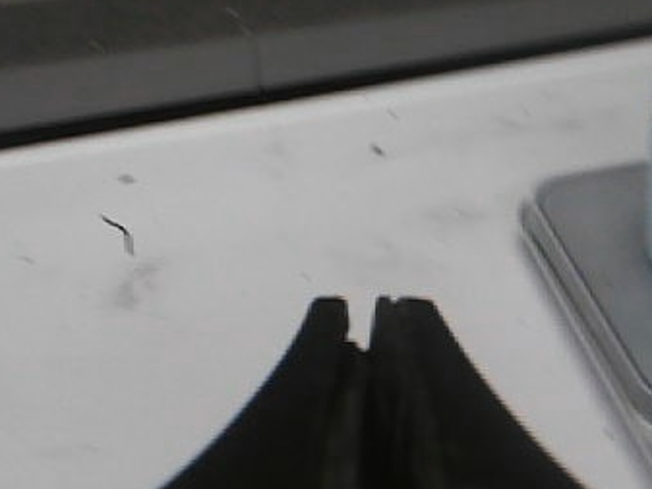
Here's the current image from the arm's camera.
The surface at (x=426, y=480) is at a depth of 82 millimetres.
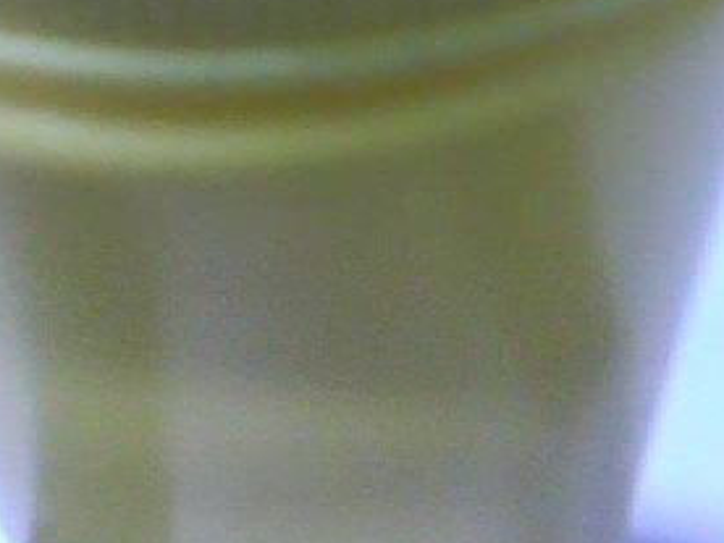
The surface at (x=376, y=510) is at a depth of 90 millimetres.
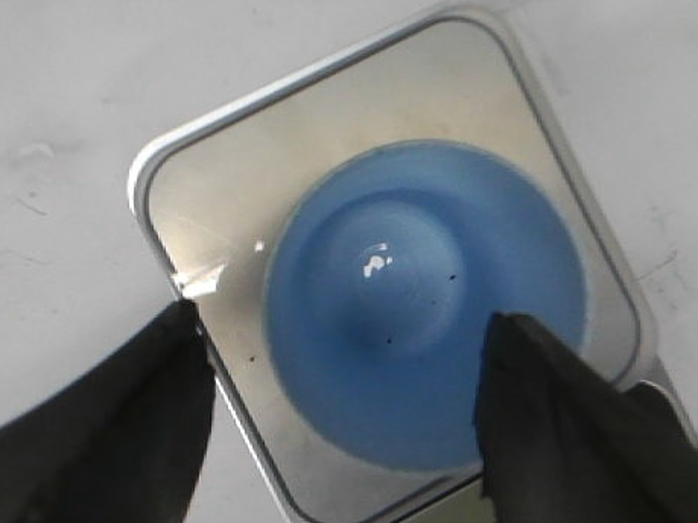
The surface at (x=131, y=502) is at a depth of 90 millimetres.
